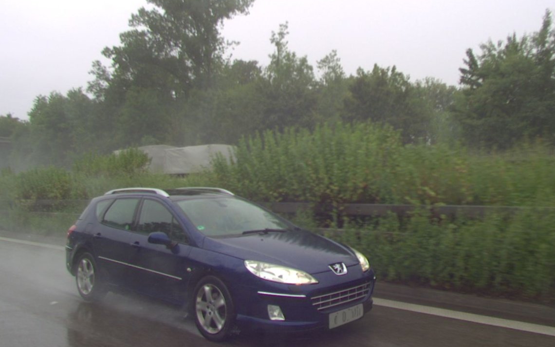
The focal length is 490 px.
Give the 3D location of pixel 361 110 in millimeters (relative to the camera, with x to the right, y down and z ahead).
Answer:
(5723, -4146, 32841)

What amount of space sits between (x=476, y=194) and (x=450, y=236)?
1.17m

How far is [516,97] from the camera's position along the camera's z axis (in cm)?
2606

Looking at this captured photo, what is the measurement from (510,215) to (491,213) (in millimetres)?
237

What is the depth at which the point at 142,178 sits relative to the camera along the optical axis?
1431cm

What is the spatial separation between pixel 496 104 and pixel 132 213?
81.6 ft

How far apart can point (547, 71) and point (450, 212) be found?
24029 millimetres

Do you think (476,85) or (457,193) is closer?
(457,193)

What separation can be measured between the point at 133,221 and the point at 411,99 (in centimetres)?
3072

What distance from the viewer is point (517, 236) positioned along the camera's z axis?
233 inches

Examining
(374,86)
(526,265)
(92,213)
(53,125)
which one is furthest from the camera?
(53,125)

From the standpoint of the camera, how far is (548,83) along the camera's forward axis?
26.5 metres

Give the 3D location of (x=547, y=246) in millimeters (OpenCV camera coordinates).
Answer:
(3247, 846, 5684)

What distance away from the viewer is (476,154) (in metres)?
8.15

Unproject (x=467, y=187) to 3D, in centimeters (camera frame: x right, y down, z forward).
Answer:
(287, 20, 721)

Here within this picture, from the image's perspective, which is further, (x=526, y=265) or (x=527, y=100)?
(x=527, y=100)

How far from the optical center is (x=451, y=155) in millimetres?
7233

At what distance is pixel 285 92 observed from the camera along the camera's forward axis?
4207 cm

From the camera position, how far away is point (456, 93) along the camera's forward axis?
117ft

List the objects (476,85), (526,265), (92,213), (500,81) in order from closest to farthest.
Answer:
(526,265)
(92,213)
(500,81)
(476,85)

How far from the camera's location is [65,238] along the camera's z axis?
269 inches

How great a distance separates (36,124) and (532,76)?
76.6 m

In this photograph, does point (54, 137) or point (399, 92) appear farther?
point (54, 137)
